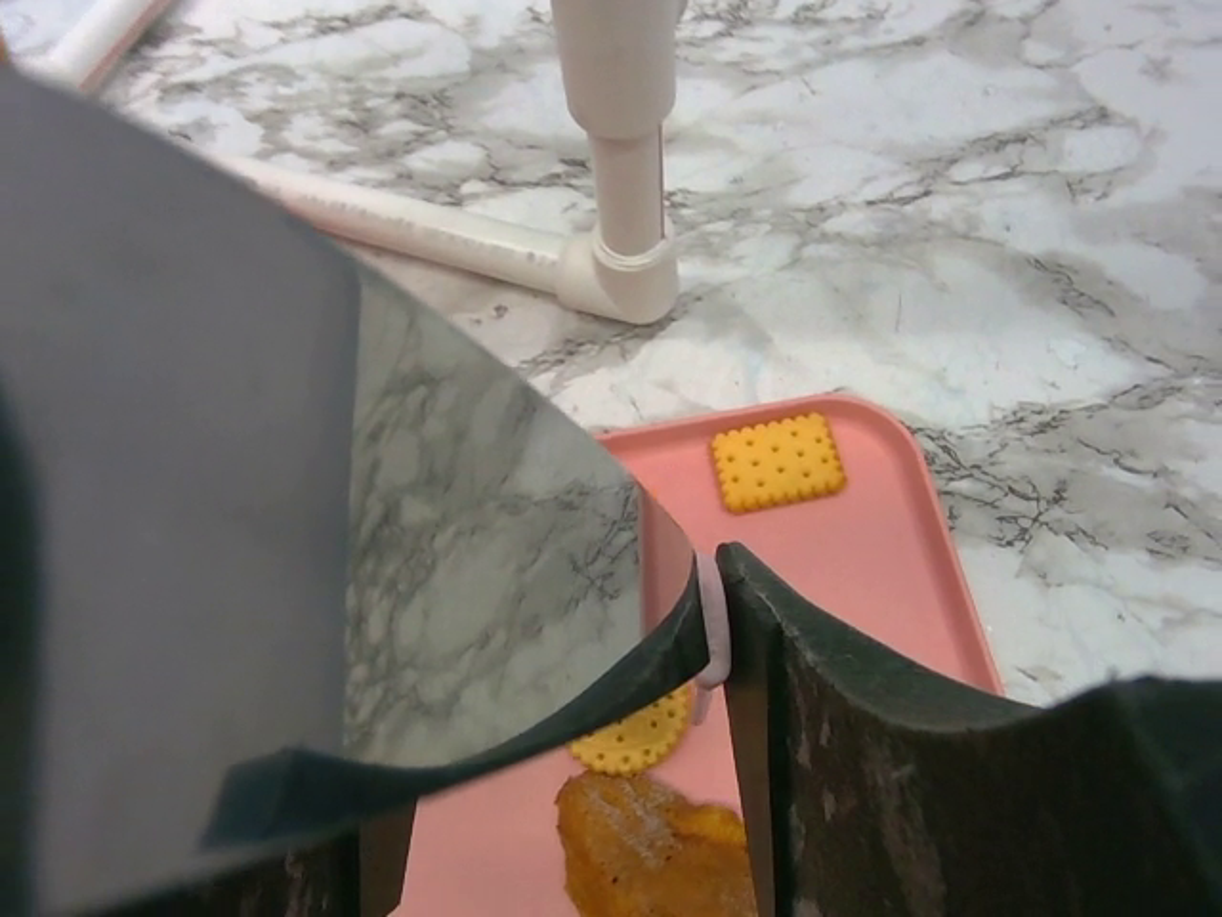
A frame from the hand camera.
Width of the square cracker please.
The square cracker measures 3.3cm across.
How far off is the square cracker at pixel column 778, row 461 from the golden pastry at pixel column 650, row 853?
In the real scene, the golden pastry and the square cracker are separated by 14.5cm, point to point.
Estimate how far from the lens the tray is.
The camera is separated from the tray by 28.0cm.
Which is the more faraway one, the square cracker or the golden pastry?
Given the square cracker and the golden pastry, the farther one from the lens is the square cracker.
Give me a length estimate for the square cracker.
Tip to tip, the square cracker measures about 4.7cm.
